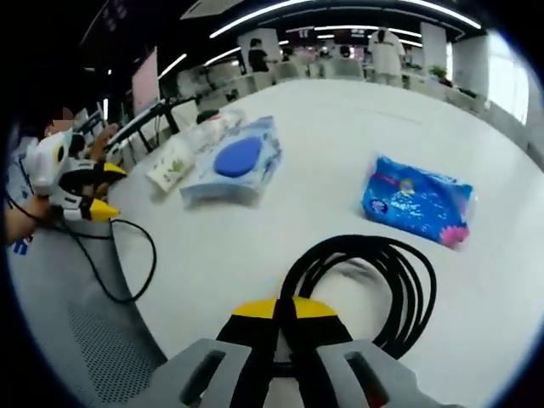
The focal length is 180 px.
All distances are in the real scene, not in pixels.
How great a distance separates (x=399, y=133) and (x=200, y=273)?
389 millimetres

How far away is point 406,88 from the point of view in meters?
1.754

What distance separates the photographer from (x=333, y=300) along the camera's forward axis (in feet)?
0.390

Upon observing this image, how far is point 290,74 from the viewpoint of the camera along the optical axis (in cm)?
209.6

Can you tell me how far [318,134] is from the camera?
0.296 metres

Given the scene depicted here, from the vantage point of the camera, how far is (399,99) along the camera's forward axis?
44.4 cm

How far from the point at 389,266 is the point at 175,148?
1.058 feet

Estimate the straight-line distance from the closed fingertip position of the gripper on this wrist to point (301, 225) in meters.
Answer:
0.062

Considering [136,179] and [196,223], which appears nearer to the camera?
[196,223]

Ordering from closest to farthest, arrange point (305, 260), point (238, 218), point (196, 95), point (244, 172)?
point (305, 260) → point (238, 218) → point (244, 172) → point (196, 95)

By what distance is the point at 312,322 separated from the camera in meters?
0.076

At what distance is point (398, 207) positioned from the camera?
0.153 metres

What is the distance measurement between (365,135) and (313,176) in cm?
15.4

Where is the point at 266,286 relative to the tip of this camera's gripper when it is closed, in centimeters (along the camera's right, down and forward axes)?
(-2.3, 0.4, 0.9)

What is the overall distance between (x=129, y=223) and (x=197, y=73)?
512.4 cm

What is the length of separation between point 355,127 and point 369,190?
7.99 inches

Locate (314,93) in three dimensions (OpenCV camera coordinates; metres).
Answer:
(0.123, -0.451, 0.561)

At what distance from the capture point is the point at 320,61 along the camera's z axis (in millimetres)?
2263

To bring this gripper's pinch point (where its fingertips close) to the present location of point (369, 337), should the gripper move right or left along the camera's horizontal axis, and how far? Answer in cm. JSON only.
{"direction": "right", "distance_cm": 5.1}

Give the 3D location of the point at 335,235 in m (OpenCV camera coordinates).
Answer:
(0.049, 0.020, 0.157)

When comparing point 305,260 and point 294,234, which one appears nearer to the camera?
point 305,260

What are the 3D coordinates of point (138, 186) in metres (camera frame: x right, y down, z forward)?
(-0.338, -0.063, 0.325)

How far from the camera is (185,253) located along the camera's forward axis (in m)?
0.172

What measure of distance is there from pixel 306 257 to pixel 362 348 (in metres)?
0.086

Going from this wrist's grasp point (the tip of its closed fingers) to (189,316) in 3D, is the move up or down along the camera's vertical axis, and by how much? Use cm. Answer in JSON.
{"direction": "down", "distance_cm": 3.6}

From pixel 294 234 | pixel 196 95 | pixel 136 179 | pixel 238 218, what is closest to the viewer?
pixel 294 234

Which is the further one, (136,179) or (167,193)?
(136,179)
